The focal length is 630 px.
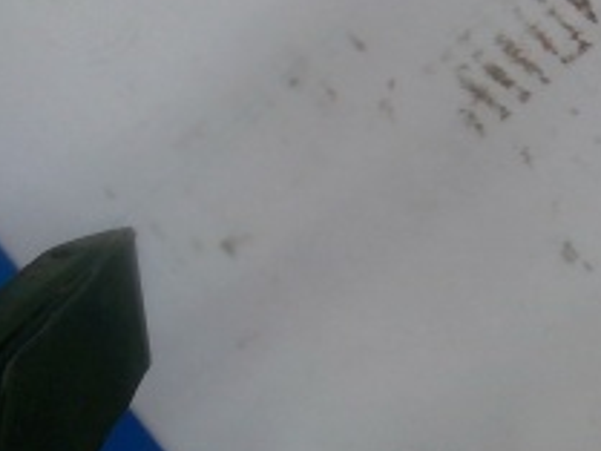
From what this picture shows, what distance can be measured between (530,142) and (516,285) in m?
0.06

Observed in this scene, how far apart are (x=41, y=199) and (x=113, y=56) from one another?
0.07 m

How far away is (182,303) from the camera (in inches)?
10.88

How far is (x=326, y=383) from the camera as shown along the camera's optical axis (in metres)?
0.27

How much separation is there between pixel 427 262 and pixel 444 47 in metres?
0.09

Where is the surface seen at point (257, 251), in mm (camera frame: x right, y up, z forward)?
(-18, -11, 272)

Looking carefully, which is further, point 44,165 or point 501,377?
point 44,165

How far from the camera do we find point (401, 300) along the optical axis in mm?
262

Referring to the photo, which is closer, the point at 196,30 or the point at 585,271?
the point at 585,271

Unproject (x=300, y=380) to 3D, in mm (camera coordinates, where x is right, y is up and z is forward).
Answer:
(0, -67, 269)

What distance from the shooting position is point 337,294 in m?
0.27

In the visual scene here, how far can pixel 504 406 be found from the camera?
10.07 inches

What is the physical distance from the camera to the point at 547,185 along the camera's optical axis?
0.25m

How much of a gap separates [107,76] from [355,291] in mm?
143

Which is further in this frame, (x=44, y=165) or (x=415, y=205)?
(x=44, y=165)

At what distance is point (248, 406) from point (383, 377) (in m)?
0.06

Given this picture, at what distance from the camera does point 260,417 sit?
10.67 inches

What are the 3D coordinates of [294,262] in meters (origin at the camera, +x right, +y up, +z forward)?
(-0.002, -0.016, 0.269)

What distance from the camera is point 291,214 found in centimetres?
27.0

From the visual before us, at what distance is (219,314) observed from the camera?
27.4 centimetres

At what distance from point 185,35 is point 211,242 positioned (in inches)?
3.56
